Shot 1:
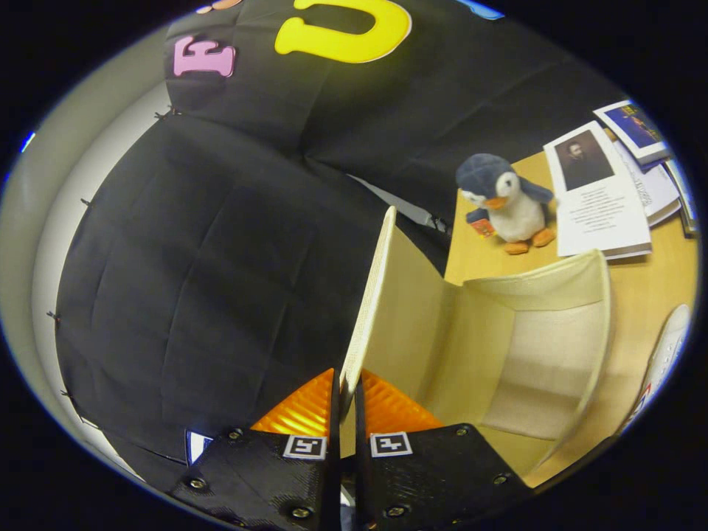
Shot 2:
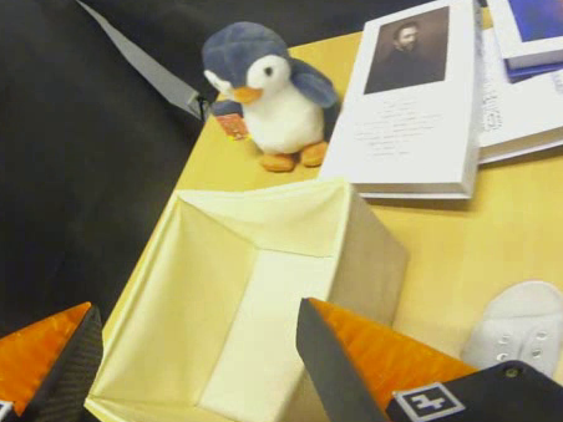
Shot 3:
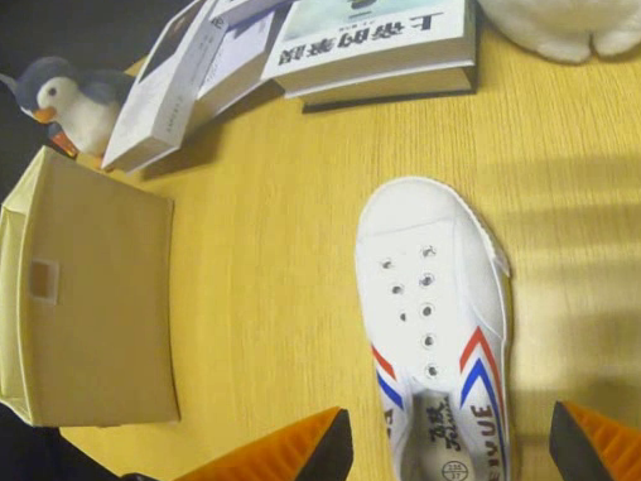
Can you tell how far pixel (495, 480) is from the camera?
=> 173 mm.
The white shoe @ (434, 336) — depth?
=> 208 mm.
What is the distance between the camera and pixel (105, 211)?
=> 379 mm.
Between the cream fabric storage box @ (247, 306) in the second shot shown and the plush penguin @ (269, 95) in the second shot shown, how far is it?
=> 282 mm.
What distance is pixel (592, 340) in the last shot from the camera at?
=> 200 mm.
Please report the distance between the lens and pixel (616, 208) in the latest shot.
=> 210 mm.
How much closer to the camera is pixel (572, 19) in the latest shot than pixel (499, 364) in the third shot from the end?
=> 109 mm.
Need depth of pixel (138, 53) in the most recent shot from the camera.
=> 757 mm.
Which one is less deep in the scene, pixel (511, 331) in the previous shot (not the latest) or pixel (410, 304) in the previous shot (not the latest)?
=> Pixel (511, 331) in the previous shot (not the latest).
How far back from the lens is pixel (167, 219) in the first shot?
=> 659 mm.
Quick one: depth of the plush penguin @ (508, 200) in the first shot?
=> 309 mm.
